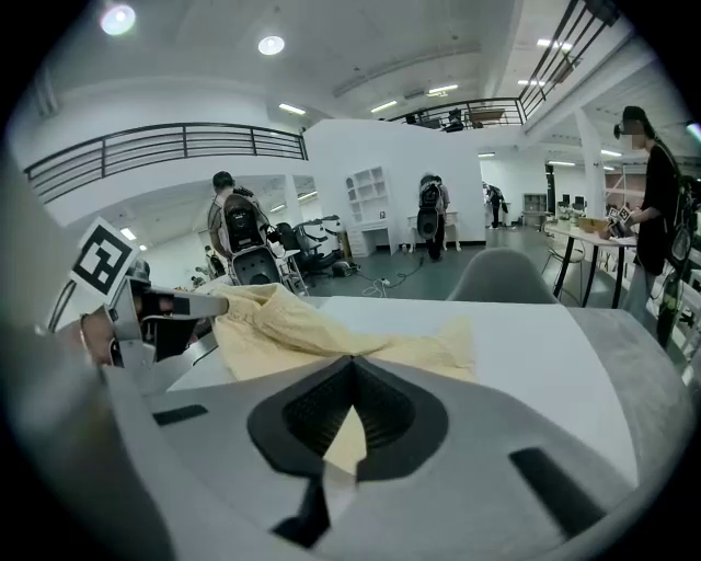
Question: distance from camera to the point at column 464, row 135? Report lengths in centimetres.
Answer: about 296cm

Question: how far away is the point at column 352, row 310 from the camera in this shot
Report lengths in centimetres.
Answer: about 49cm

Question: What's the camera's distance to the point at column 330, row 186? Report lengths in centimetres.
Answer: about 394cm

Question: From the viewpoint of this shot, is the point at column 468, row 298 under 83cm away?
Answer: yep

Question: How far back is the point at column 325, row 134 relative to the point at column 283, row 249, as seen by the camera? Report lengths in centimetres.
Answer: about 129cm

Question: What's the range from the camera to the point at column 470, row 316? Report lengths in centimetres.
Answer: about 34cm

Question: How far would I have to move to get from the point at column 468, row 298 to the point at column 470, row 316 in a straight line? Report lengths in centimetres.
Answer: about 28cm

